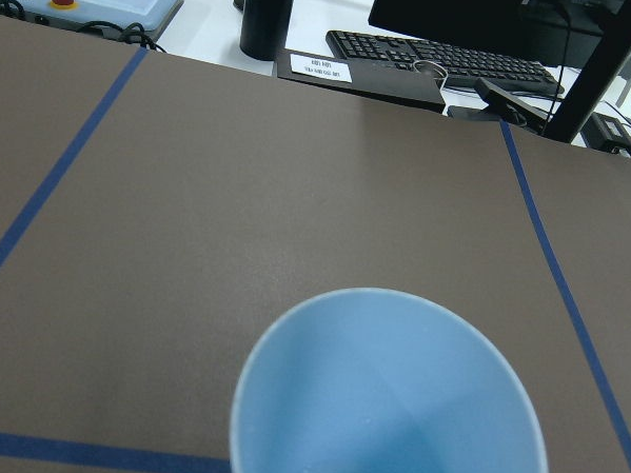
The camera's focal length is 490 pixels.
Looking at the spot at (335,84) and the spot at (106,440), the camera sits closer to the spot at (106,440).
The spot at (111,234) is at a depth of 32.5 cm.
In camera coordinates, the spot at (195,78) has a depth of 48.0 cm.
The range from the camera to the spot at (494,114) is 70.3 cm.
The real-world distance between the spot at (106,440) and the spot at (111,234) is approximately 13.8 cm.
